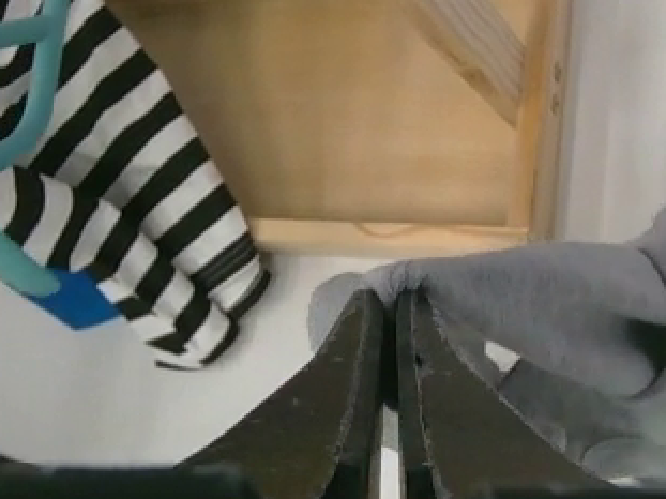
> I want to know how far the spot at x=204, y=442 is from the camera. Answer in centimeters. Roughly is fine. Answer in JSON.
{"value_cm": 67}
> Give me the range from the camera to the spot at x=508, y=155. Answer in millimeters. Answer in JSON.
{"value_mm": 585}
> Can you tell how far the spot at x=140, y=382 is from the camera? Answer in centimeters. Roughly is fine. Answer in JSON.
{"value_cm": 72}
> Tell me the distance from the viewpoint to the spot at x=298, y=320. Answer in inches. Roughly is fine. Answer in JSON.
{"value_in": 26}
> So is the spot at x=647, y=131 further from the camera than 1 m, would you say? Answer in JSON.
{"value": false}
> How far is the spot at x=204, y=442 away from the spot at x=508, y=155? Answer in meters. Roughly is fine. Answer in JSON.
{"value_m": 0.32}
